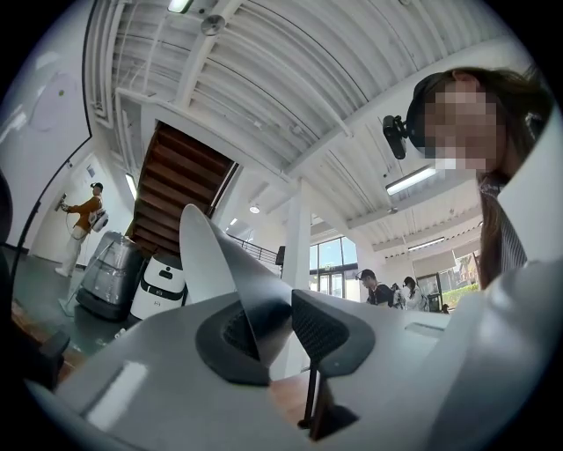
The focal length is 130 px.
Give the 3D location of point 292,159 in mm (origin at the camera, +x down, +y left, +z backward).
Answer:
(-923, -179, -1785)

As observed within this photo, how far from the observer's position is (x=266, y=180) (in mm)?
1836

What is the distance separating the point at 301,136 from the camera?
147.4 cm

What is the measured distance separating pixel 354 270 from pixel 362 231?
3.937 meters

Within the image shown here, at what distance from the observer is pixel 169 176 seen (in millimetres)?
1586

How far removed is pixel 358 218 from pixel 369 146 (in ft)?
5.567

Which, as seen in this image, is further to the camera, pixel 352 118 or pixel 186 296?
pixel 186 296

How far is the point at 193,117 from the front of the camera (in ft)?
3.587

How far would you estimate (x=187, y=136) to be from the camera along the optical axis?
144.7 cm

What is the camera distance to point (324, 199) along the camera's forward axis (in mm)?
2418

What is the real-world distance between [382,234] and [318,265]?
17.270 feet

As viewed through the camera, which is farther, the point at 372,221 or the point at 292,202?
the point at 372,221

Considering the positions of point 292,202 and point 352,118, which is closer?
point 352,118

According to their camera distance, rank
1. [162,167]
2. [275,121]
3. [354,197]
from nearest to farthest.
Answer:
[275,121]
[162,167]
[354,197]

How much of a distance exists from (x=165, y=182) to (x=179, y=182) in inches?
11.49

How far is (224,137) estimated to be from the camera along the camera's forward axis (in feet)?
4.362

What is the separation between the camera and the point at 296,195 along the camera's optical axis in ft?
6.567

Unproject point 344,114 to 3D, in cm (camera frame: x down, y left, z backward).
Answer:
(-122.6, -71.5, -113.7)

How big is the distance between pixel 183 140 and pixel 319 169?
79.48 inches

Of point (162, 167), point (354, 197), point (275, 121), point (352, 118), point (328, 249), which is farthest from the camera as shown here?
point (328, 249)

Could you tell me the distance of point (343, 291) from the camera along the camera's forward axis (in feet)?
19.709

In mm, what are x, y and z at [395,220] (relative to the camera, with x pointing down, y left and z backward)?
(-87, -2800, -2625)

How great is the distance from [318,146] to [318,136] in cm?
15.9
